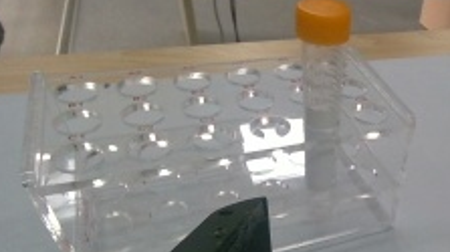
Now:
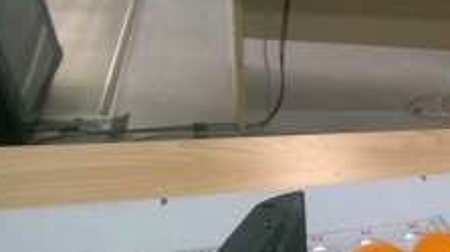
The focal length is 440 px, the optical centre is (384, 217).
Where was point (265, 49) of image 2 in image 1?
[217, 11]
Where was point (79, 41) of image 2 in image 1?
[20, 19]
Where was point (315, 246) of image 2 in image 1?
[237, 70]
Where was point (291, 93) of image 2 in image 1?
hidden
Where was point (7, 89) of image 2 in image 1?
out of view
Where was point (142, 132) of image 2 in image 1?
hidden
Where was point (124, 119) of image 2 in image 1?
hidden
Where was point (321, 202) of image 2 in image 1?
hidden
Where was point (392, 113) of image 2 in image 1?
hidden
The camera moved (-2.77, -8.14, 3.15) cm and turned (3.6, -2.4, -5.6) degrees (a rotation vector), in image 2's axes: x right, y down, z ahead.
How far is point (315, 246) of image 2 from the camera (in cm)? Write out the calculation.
Match in image 1: (237, 70)
Lens distortion: small
Corrected for the turn = (237, 70) rotated by (-3.6, 2.4, 5.6) degrees = (273, 89)
Parallax in y = 89 − 246 = -157 px
Pixels from centre = 89 − 217 = -128 px
Depth = (focal length × move down − pixels from centre × move ahead) ÷ parallax = (440 × (-8.14) − (-128) × 3.15) ÷ (-157) = (-3581.6 − (-403.2)) ÷ (-157) = -3178.4 ÷ (-157) = 20.2 cm
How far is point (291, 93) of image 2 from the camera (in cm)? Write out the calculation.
Match in image 1: hidden, so can't triangulate
Depth ≈ 181.7 cm
